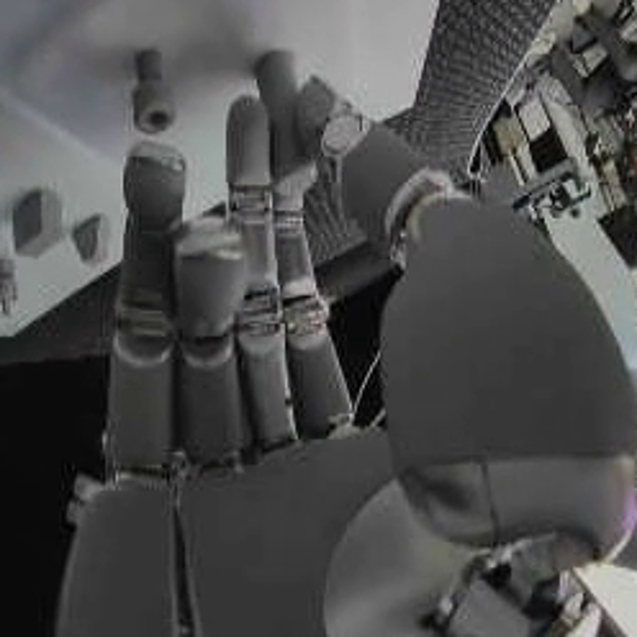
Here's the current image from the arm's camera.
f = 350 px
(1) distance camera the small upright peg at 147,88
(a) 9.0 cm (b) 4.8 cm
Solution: (a) 9.0 cm
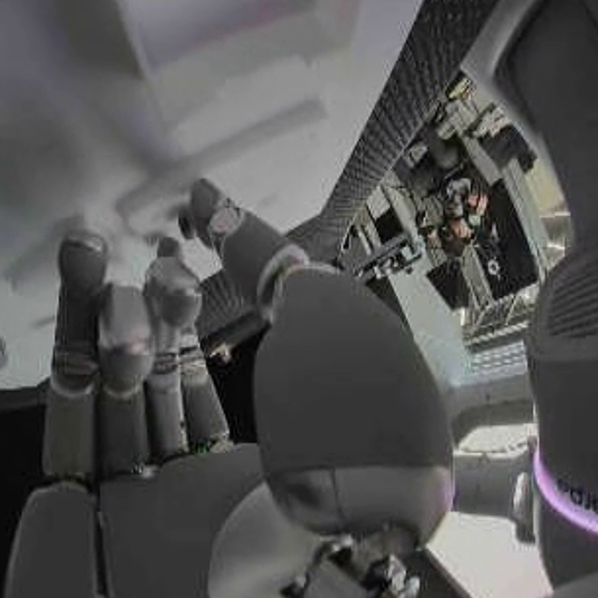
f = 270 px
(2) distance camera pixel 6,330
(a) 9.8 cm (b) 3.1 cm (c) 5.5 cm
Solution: (a) 9.8 cm
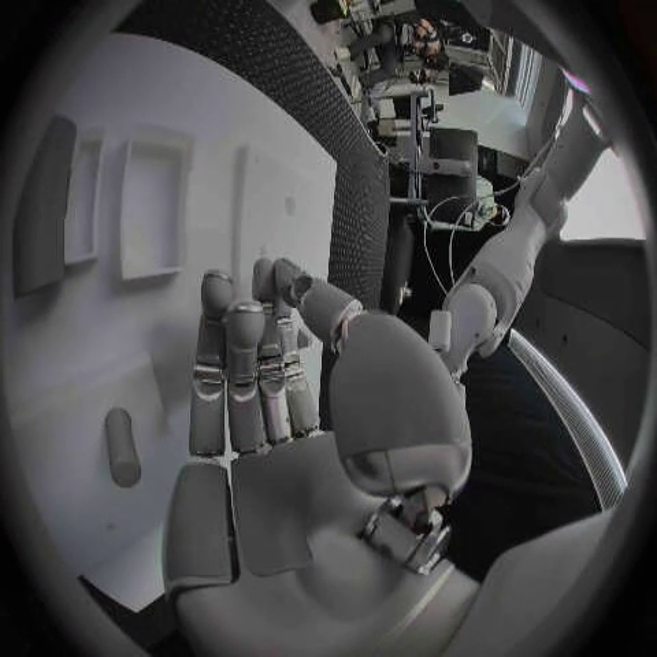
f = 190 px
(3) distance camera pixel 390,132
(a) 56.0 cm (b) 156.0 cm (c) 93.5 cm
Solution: (c) 93.5 cm
